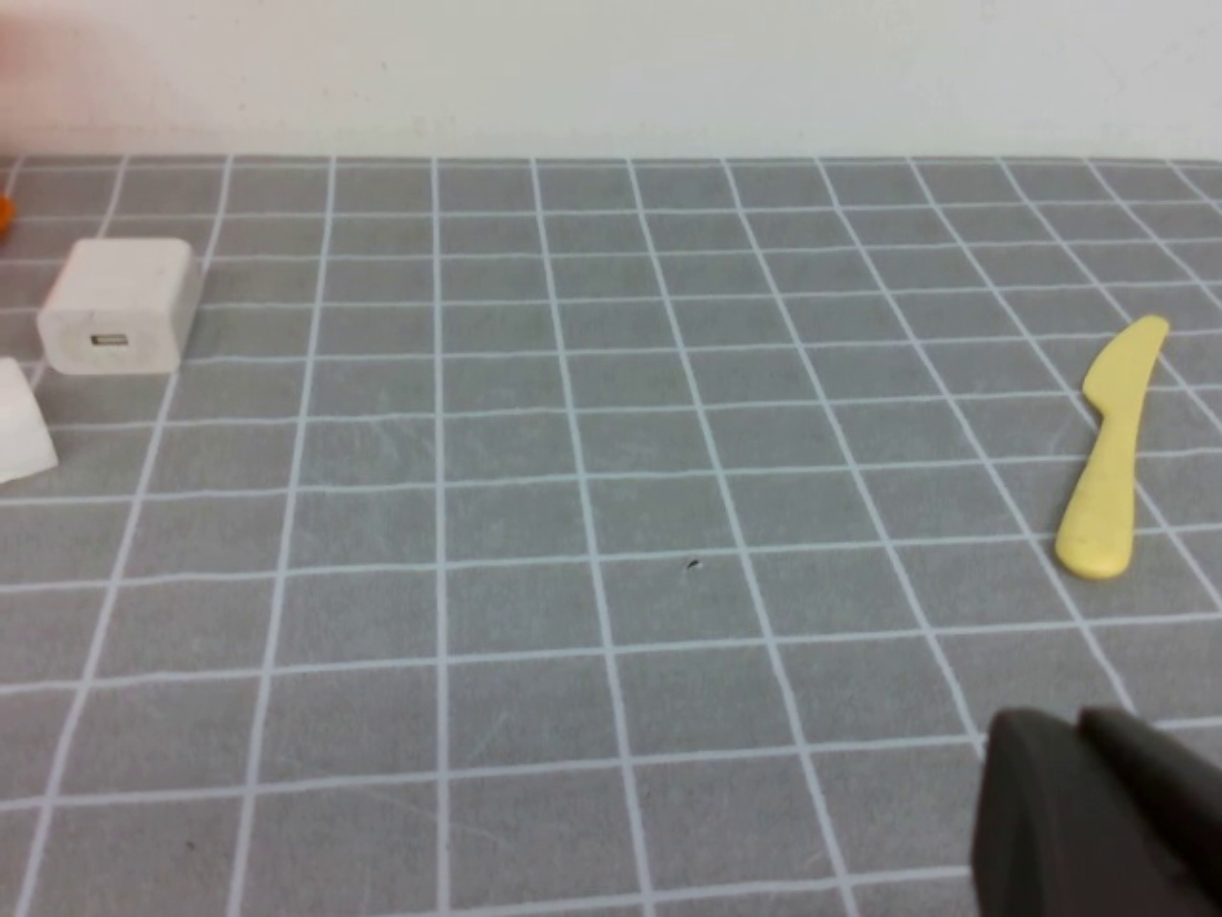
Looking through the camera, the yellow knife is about 40 centimeters away.
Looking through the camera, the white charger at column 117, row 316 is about 43 centimeters away.
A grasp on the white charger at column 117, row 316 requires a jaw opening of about 5 centimeters.
